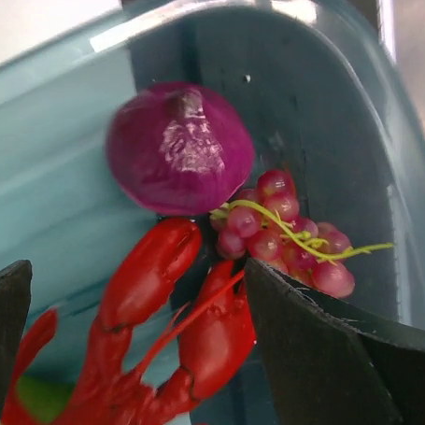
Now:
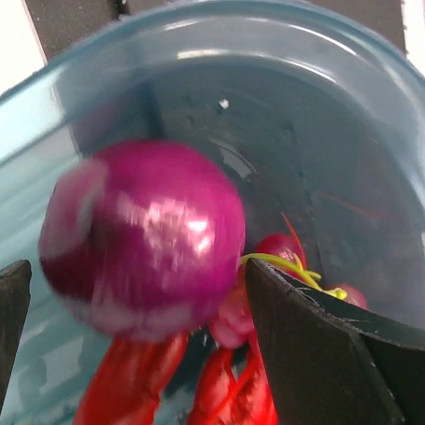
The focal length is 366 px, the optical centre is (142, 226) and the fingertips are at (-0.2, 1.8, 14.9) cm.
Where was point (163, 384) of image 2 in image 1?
[178, 274]
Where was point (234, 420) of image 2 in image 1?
[228, 310]
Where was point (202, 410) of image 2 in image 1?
[203, 298]
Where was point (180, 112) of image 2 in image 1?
[215, 74]
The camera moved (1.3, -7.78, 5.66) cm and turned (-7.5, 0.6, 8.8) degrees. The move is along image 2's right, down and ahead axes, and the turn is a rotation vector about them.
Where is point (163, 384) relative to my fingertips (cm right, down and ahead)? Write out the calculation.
In image 1: (178, 274)
Lens distortion: small
Without the rotation = (178, 274) rotated by (7.5, -0.6, -8.8) degrees = (177, 220)
Parallax in y = 220 - 384 = -164 px
Pixels from centre = 220 - 226 = -6 px
Depth = (focal length · move down - pixels from centre · move ahead) / parallax = (366 · (-7.78) - (-6) · 5.66) / (-164) = (-2847.48 - (-33.96)) / (-164) = -2813.52 / (-164) = 17.2 cm
Right of the camera = (x - centre x) · depth / focal length = (163 - 142) · 17.2 / 366 = 1.0 cm
Down from the camera = (y - centre y) · depth / focal length = (384 - 226) · 17.2 / 366 = 7.4 cm
Offset = (right, down, depth) - fingertips = (1.0, 7.4, 17.2) - (-0.2, 1.8, 14.9) = (1.2, 5.6, 2.3) cm
Between the fingers? no
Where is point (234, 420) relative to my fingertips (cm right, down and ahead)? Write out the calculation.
In image 1: (228, 310)
Lens distortion: small
Without the rotation = (228, 310) rotated by (7.5, -0.6, -8.8) degrees = (230, 247)
Parallax in y = 247 - 420 = -173 px
Pixels from centre = 247 - 226 = 21 px
Depth = (focal length · move down - pixels from centre · move ahead) / parallax = (366 · (-7.78) - 21 · 5.66) / (-173) = (-2847.48 - 118.86) / (-173) = -2966.34 / (-173) = 17.1 cm
Right of the camera = (x - centre x) · depth / focal length = (234 - 142) · 17.1 / 366 = 4.3 cm
Down from the camera = (y - centre y) · depth / focal length = (420 - 226) · 17.1 / 366 = 9.1 cm
Offset = (right, down, depth) - fingertips = (4.3, 9.1, 17.1) - (-0.2, 1.8, 14.9) = (4.5, 7.3, 2.2) cm
Between the fingers? no
